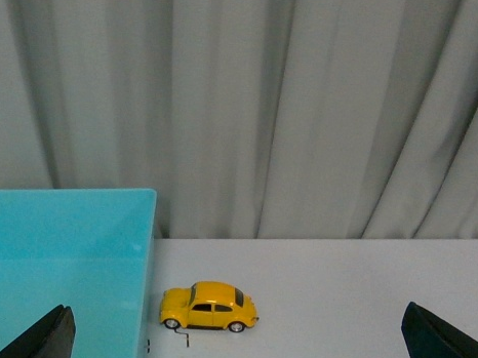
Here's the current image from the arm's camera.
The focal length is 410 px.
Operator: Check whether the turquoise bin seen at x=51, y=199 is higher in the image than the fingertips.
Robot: yes
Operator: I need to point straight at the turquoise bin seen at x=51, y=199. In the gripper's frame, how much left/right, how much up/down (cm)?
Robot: 18.4 cm to the left, 15.8 cm down
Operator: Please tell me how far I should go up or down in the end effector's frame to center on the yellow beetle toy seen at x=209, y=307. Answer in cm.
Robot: 22.3 cm down
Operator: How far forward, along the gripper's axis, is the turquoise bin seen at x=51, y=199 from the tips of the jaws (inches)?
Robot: 14.7 in
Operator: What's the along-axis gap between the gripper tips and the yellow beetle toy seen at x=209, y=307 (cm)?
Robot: 25.1 cm
